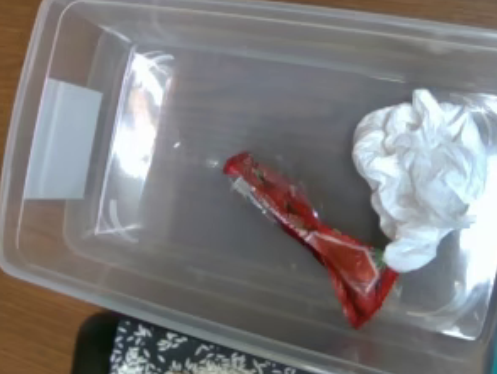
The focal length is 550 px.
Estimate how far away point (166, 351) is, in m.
0.417
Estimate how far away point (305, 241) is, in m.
0.348
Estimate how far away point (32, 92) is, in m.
0.349
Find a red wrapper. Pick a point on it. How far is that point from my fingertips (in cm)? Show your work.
Where the fingertips would meet: at (243, 357), depth ≈ 9.5 cm
Red wrapper: at (360, 278), depth ≈ 35.3 cm
Ahead = object depth − fingertip depth = 35.3 − 9.5 = 25.8 cm
Right of the fingertips ≈ 7.3 cm
Down from the fingertips ≈ 4.1 cm
Straight-line distance = √(ahead² + right² + down²) = √(25.8² + 7.3² + 4.1²) = 27.1 cm
